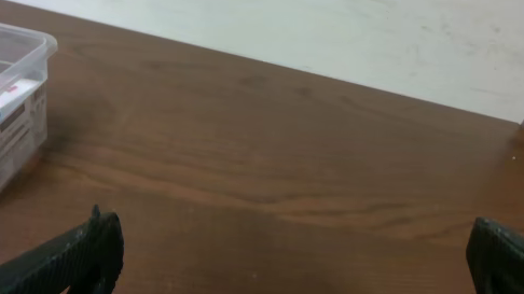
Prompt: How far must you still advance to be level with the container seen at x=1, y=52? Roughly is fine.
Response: 23cm.

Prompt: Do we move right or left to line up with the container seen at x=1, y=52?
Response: Left.

